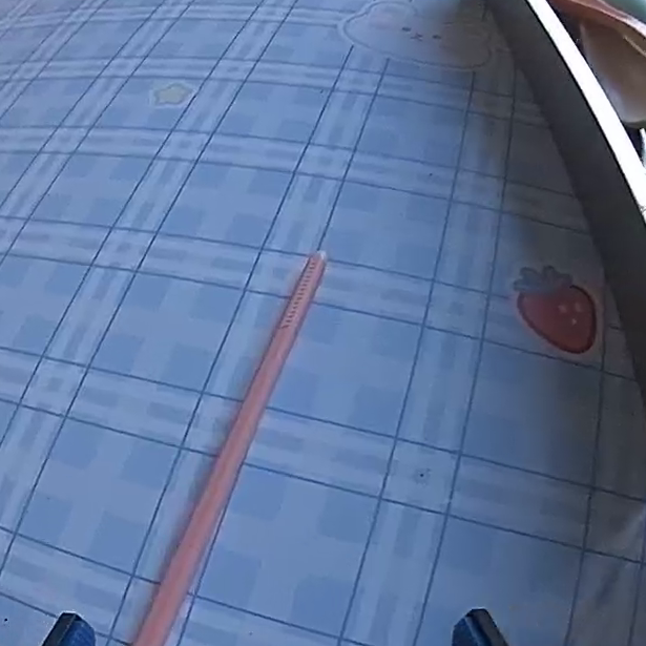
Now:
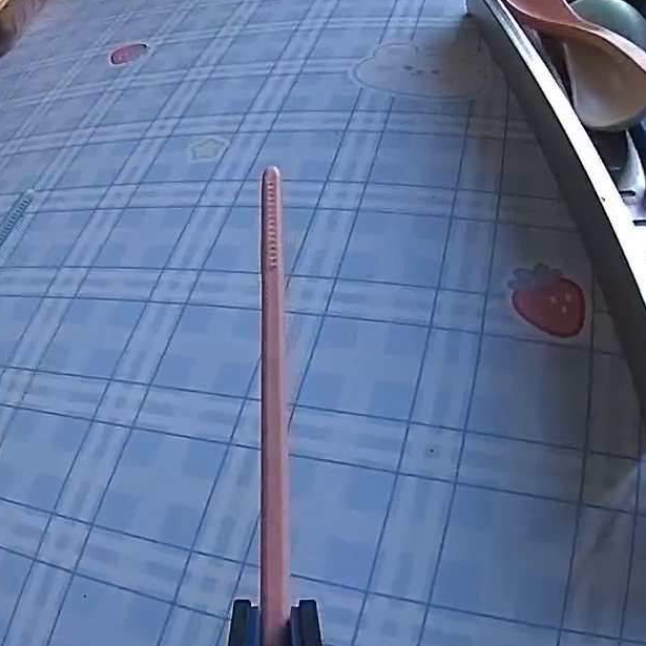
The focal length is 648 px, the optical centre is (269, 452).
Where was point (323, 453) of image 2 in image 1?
[294, 467]
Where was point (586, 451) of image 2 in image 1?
[593, 487]
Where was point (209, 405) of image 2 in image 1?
[158, 398]
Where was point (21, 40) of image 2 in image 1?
out of view
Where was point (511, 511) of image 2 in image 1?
[508, 552]
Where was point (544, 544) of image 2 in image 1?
[543, 593]
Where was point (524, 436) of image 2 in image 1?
[526, 465]
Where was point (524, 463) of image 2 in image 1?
[525, 497]
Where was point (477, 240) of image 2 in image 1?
[479, 229]
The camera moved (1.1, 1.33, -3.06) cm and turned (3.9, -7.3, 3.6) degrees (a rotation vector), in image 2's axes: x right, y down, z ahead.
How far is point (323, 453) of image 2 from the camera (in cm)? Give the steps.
Same point in image 1: (294, 467)
Lens distortion: small
Without the rotation = (294, 467) rotated by (-3.9, 7.3, -3.6) degrees = (380, 508)
Shift in x = 380 - 323 = 57 px
Pixels from centre = 380 - 269 = 111 px
Depth = (focal length · move right - pixels from centre · move ahead) / shift = (648 · 1.1 - 111 · (-3.06)) / 57 = (712.8 - (-339.66)) / 57 = 1052.46 / 57 = 18.5 cm
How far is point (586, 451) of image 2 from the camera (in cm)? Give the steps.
Same point in image 1: (593, 487)
Lens distortion: too large to triangulate
Depth ≈ 16.7 cm
